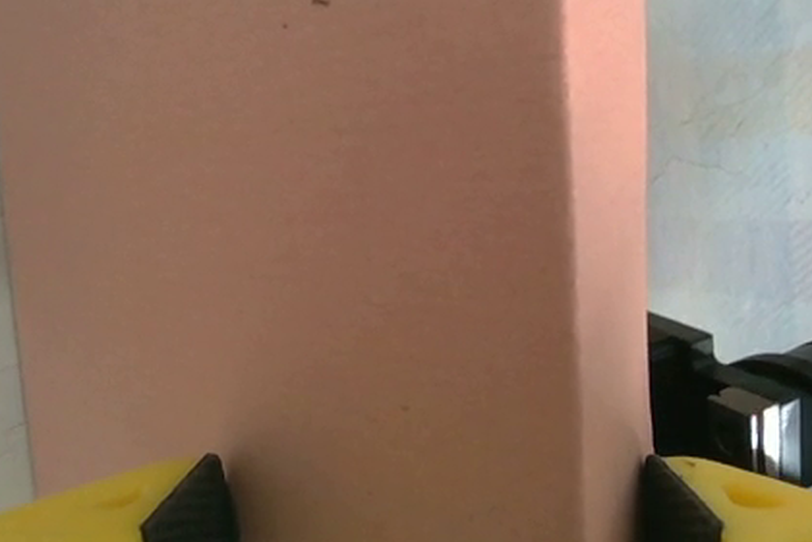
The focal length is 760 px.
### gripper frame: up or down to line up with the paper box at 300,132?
up

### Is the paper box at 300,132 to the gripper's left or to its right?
left

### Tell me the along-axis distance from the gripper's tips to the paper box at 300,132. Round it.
around 1 cm

